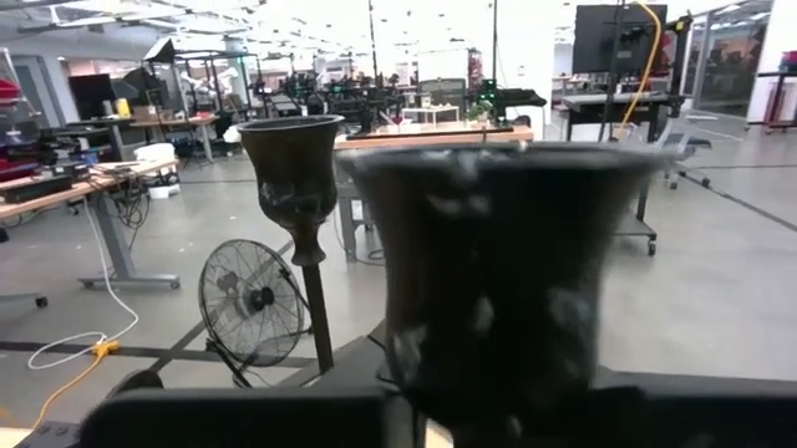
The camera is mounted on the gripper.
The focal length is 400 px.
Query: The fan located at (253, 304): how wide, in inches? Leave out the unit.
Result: 17.7
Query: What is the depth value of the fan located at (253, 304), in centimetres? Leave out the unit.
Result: 165.4
